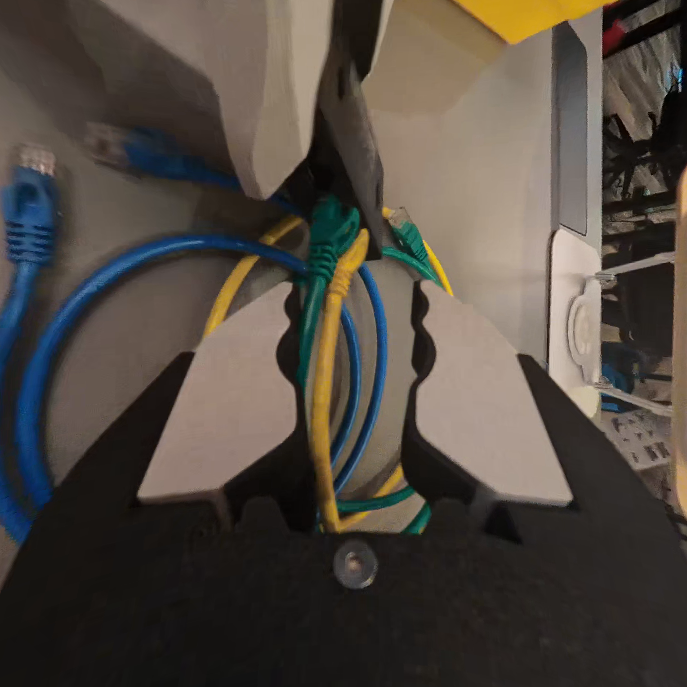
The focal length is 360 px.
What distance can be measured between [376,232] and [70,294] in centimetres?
11.5

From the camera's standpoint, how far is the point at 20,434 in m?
0.124

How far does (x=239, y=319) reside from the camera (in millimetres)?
105

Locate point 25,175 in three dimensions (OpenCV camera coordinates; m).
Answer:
(-0.100, -0.054, 0.115)

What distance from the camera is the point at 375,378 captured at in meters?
0.210

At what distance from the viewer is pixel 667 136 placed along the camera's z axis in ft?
6.651

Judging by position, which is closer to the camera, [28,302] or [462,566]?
[462,566]

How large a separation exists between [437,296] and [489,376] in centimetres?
3.6

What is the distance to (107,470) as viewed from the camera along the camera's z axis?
6.9cm

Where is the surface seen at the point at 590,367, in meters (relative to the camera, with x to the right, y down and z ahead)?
(0.321, 0.028, 0.458)

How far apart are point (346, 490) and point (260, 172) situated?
7.18 inches

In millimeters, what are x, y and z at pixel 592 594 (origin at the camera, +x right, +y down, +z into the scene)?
(34, 34, 51)

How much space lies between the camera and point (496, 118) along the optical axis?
30.6cm

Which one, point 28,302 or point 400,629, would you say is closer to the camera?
point 400,629

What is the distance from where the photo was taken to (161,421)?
0.077m

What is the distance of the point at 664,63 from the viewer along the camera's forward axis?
3782 mm

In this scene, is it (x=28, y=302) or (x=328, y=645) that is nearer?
(x=328, y=645)

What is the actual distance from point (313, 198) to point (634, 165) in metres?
3.137

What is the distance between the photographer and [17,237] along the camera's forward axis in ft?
0.385

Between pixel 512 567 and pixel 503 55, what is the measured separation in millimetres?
414

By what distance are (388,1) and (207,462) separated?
14.9cm
